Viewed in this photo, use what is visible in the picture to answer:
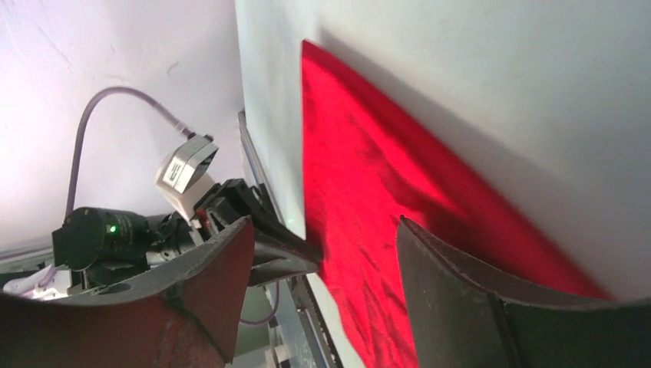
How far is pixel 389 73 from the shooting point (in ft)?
0.552

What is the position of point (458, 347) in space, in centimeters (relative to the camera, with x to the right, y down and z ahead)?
(3.1, 3.9, 7.9)

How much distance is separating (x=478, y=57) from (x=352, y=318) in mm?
243

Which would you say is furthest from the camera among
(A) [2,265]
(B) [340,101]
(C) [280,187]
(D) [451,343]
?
(A) [2,265]

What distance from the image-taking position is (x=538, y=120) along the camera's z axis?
0.328ft

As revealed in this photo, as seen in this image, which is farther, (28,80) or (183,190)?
(28,80)

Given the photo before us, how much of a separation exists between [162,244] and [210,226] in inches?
2.69

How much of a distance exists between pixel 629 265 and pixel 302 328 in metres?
0.557

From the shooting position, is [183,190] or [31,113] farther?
[31,113]

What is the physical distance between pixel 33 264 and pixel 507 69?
1.027 metres

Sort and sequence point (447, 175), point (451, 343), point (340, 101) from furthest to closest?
point (340, 101), point (447, 175), point (451, 343)

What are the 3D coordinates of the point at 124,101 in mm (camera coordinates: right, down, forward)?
(-389, -158, 627)

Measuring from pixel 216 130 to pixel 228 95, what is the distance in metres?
0.093

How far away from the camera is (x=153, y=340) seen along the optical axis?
0.062 metres

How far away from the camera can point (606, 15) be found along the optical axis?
7.9 centimetres

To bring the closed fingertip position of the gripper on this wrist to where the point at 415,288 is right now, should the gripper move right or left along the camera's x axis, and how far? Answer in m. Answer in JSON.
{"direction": "right", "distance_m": 0.032}

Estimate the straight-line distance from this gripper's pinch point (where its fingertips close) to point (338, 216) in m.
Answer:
0.126

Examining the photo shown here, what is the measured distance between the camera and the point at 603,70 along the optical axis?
82 millimetres

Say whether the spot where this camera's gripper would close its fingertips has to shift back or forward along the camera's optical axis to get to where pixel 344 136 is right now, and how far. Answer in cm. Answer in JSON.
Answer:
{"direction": "forward", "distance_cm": 7.1}

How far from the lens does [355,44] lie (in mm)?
193

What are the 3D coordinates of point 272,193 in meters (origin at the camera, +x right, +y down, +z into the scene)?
(-0.096, 0.016, 0.565)

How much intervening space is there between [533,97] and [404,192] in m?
0.081

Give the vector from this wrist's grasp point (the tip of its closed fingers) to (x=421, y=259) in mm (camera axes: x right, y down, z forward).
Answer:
(32, 8, -41)

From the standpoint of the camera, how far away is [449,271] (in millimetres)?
86

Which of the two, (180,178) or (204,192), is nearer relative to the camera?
(180,178)

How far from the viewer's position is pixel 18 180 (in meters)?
0.655

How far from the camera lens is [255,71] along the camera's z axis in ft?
1.557
